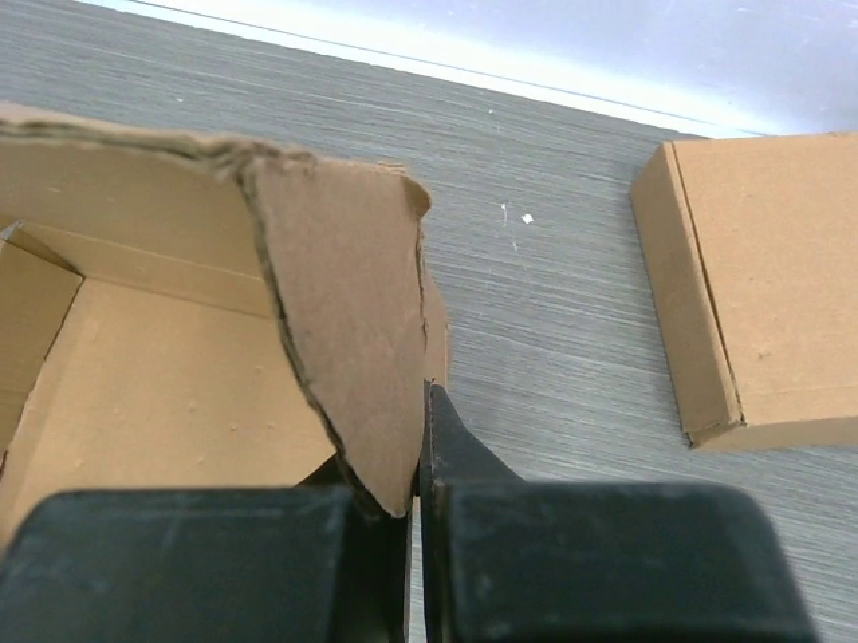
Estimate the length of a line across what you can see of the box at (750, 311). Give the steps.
Real size ≈ 19.4 cm
Endpoints: (743, 139), (757, 447)
Size in the image = √((757 - 743)² + (447 - 139)²) = 308 px
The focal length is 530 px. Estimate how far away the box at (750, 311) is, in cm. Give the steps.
Distance from the camera = focal length × real size / size in the image = 530 × 19.4 / 308 = 33.4 cm
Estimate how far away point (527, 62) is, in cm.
41.2
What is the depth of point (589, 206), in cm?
39.0
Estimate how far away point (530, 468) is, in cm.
33.5
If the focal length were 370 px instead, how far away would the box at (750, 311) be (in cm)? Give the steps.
Distance from the camera = focal length × real size / size in the image = 370 × 19.4 / 308 = 23.3 cm
